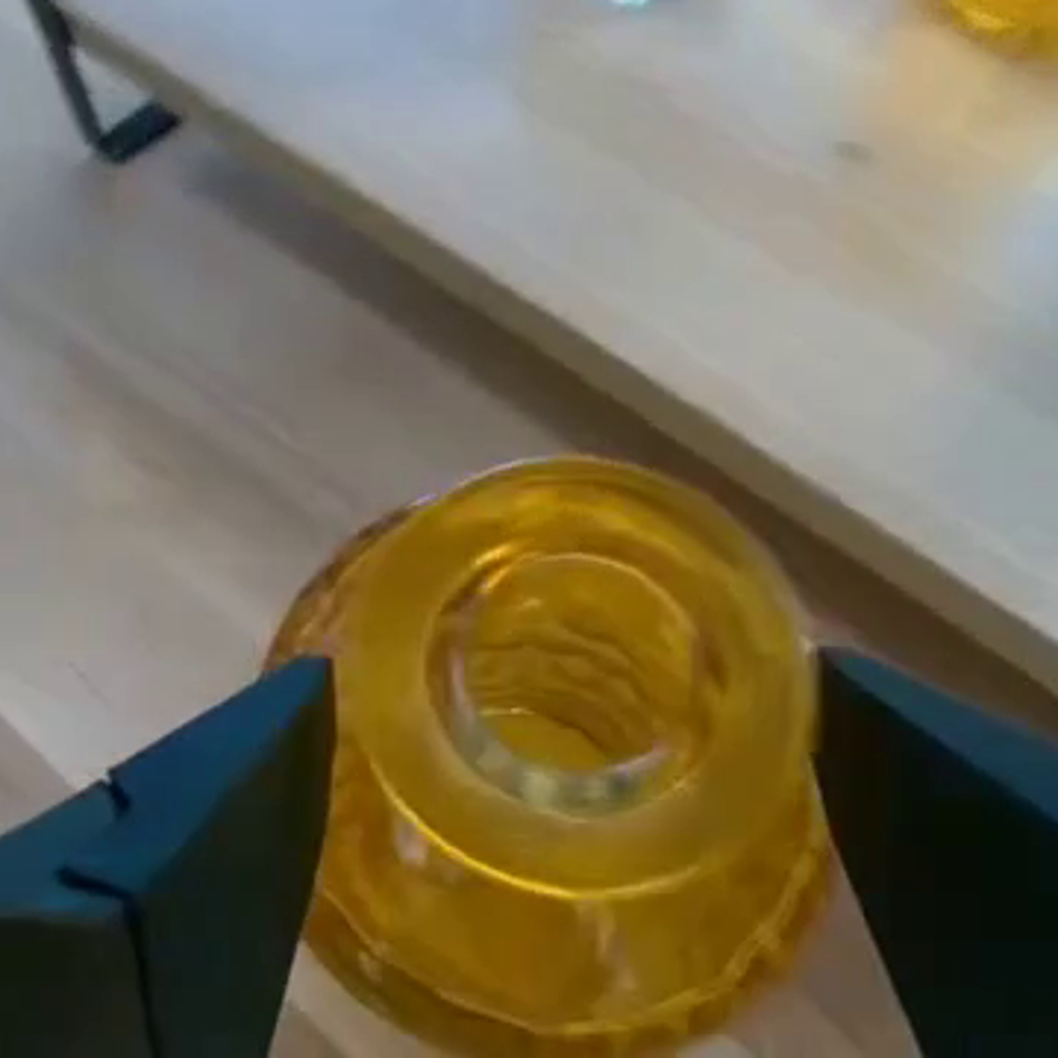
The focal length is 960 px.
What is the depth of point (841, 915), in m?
0.176
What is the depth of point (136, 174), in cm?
25.8
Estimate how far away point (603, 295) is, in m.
0.186
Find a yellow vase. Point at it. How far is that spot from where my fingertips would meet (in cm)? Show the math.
Where the fingertips would meet: pixel (572, 694), depth ≈ 10.9 cm
Yellow vase: pixel (571, 880), depth ≈ 8.6 cm
Forward = object depth - fingertip depth = 8.6 - 10.9 = -2.3 cm
Right of the fingertips ≈ -0.2 cm
Down from the fingertips ≈ 1.3 cm
Total distance = √(forward² + right² + down²) = √((-2.3)² + (-0.2)² + 1.3²) = 2.6 cm
